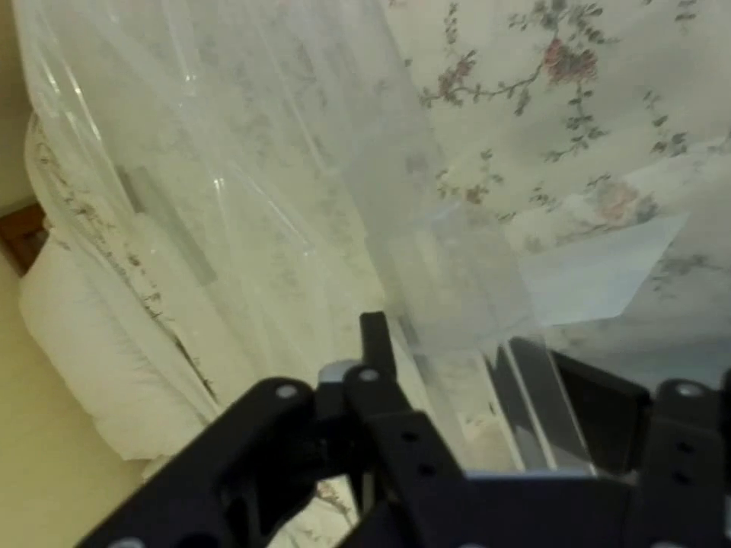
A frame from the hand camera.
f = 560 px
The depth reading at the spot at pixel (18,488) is 1.60 meters.
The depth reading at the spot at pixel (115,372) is 1.43 meters.
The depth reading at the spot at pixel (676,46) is 0.39 meters.
